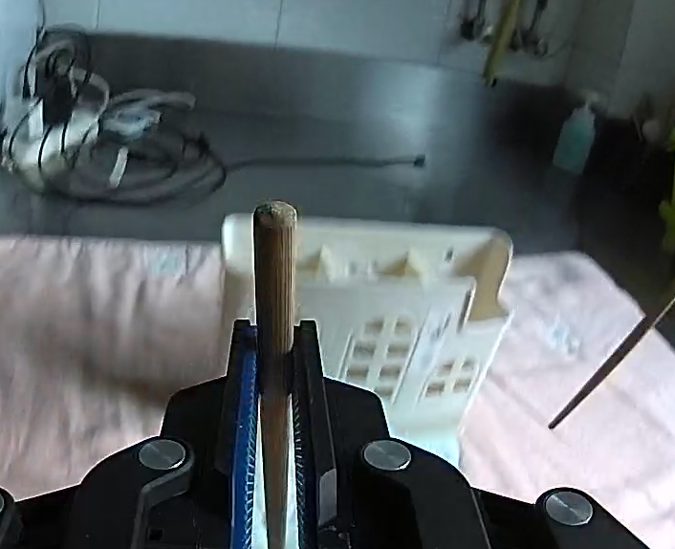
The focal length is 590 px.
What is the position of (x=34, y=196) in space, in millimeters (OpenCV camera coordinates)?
(-360, -86, 635)

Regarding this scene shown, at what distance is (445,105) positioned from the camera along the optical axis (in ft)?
3.795

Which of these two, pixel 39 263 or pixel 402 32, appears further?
pixel 402 32

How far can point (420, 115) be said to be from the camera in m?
1.154

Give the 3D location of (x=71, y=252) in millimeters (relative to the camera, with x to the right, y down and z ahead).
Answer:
(-257, -17, 532)

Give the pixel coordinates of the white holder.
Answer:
(426, 324)

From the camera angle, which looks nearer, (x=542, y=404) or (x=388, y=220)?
(x=542, y=404)

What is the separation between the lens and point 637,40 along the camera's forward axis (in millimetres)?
1020

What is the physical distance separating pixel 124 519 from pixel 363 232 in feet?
1.091

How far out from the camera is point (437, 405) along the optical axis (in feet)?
1.350

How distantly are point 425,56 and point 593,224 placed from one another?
475mm

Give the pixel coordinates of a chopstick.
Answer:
[275,299]

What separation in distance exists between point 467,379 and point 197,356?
20.7 cm

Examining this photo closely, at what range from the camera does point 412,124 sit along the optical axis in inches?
45.61

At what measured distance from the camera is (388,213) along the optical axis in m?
0.788

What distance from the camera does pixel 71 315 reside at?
0.457 metres

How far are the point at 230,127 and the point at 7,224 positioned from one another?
465mm

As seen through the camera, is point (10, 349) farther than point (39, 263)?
No

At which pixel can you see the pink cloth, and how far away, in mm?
(6, 353), 401 mm

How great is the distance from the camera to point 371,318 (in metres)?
0.346
